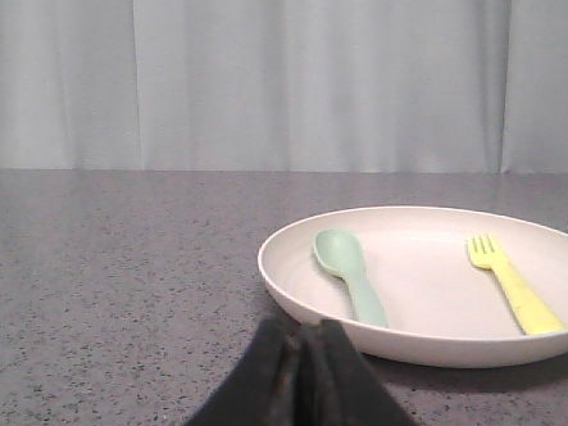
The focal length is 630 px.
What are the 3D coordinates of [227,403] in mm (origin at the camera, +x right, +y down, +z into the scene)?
(-8, 26, 86)

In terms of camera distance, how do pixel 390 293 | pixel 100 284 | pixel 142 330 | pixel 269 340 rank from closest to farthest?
pixel 269 340
pixel 142 330
pixel 390 293
pixel 100 284

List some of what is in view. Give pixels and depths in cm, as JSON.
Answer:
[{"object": "pale grey-green spoon", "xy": [350, 273], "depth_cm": 40.9}]

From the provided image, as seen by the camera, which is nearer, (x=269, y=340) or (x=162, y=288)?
(x=269, y=340)

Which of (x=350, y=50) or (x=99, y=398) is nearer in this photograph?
(x=99, y=398)

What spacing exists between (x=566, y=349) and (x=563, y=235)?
14.9cm

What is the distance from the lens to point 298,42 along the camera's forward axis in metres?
0.730

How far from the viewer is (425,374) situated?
32.3 centimetres

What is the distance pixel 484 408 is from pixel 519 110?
0.525 metres

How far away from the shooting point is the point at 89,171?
78.3cm

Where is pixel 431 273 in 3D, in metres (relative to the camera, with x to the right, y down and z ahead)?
(0.104, 0.043, 0.439)

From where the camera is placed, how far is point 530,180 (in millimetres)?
724

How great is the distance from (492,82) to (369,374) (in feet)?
2.295

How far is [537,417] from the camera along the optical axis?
0.284 metres

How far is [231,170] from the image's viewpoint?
781 mm

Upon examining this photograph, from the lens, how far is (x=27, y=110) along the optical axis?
76.9cm

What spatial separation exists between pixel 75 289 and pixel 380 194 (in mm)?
347

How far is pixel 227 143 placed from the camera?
0.770 m
